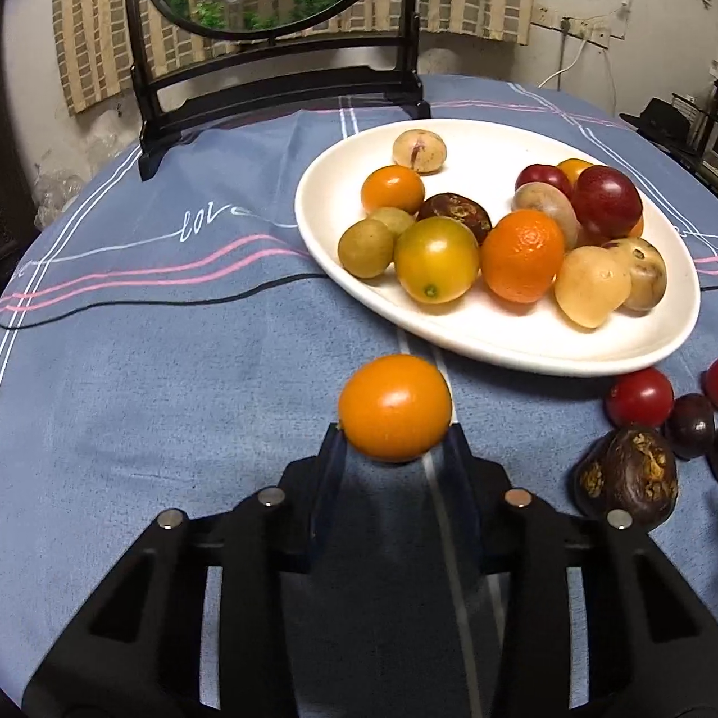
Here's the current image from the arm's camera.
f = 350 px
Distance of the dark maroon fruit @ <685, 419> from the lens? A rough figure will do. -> 112 mm.
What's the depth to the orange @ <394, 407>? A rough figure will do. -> 103 mm.
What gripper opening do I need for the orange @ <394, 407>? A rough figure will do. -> 37 mm.
